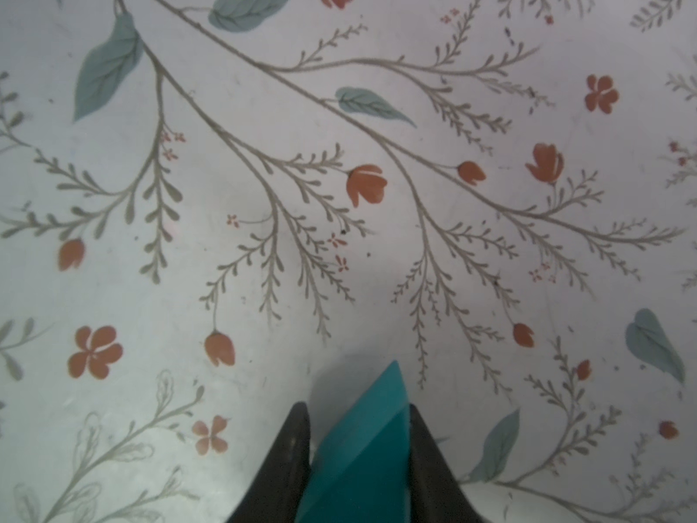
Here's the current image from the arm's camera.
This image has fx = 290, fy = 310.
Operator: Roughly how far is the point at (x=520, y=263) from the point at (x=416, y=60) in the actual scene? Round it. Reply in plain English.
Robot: The point at (x=520, y=263) and the point at (x=416, y=60) sit about 9 cm from each other.
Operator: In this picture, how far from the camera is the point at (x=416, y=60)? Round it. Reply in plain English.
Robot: The distance from the camera to the point at (x=416, y=60) comes out to 12 cm.
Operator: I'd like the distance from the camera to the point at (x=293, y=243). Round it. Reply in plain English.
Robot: Looking through the camera, the point at (x=293, y=243) is about 11 cm away.
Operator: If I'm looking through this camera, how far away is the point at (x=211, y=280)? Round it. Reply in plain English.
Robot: The image puts the point at (x=211, y=280) at a depth of 10 cm.
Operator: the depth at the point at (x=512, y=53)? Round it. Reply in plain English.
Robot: The z-distance from the camera to the point at (x=512, y=53) is 12 cm.
